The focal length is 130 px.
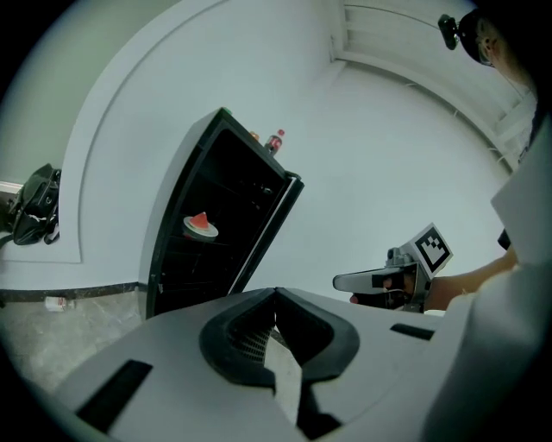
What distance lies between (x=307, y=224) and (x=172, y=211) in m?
0.73

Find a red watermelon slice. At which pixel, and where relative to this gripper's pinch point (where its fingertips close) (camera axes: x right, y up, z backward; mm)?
(200, 225), offset (-312, 43, -370)

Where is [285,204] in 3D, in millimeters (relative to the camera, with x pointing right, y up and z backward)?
(39, 78, -529)

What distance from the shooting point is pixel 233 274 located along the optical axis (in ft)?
2.02

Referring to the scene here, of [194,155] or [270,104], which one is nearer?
[194,155]

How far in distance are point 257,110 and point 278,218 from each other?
0.60m

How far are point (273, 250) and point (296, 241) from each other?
0.592 feet

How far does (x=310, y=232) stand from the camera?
0.83 metres

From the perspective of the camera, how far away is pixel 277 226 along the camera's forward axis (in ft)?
1.78

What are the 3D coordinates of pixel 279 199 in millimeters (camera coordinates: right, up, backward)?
(14, 98, -537)

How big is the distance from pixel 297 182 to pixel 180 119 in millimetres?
554

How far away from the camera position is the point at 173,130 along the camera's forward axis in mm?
380

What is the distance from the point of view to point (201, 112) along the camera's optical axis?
41.3 centimetres

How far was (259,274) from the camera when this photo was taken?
0.97 metres

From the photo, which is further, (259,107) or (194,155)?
(259,107)

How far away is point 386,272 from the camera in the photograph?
14.9cm

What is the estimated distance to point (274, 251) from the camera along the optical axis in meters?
0.93

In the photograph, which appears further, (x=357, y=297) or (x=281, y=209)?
(x=281, y=209)
